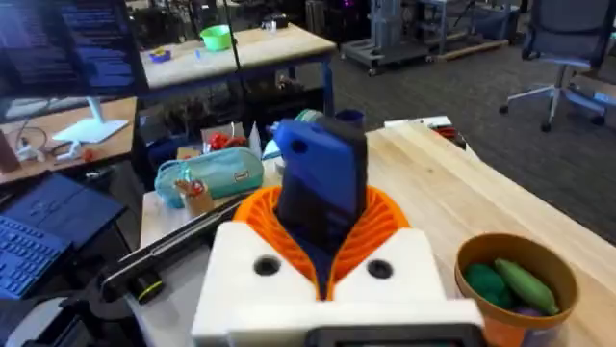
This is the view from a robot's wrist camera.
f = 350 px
Where in the image do you see a grey swivel office chair, and how far from the camera (in metres)?
=> (568, 48), 2.4 meters
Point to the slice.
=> No slice in view
what depth is the dark computer monitor at
Round it.
=> 1.3 meters
